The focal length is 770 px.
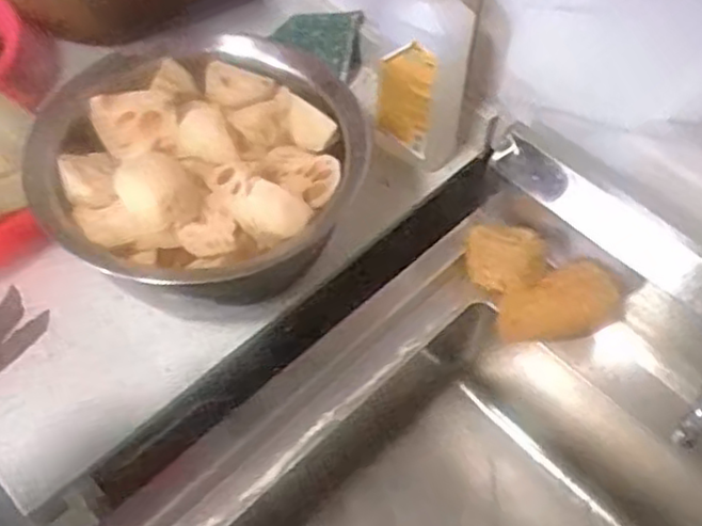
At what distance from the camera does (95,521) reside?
68.4 centimetres

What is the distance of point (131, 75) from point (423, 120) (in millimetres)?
298

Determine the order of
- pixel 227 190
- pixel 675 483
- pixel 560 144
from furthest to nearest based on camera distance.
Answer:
pixel 675 483, pixel 560 144, pixel 227 190

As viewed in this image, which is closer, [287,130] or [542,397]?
[287,130]

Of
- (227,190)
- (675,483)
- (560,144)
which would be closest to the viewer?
(227,190)

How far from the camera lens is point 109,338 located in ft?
2.423

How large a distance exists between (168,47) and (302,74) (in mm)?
139

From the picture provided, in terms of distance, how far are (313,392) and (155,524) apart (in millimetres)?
177

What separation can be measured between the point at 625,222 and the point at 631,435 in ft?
0.818

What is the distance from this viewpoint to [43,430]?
70.4 centimetres

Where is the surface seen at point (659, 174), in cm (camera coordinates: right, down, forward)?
(30.6, -8.8, 74.7)

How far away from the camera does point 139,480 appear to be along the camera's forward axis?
702 mm

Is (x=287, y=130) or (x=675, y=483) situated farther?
(x=675, y=483)

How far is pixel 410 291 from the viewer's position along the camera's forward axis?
77.7 cm

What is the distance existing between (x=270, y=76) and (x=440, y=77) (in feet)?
0.627

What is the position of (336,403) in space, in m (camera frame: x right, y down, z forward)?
(-0.013, 0.133, 0.740)

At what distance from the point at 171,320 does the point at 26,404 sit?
5.66 inches

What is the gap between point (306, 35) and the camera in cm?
93.0

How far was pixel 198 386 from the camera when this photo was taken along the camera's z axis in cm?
74.1

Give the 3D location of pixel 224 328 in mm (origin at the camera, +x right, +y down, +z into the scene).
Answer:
(-122, 62, 753)

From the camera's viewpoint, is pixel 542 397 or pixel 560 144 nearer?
pixel 560 144

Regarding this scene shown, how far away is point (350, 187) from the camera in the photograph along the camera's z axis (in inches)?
26.51

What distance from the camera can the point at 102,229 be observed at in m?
0.672
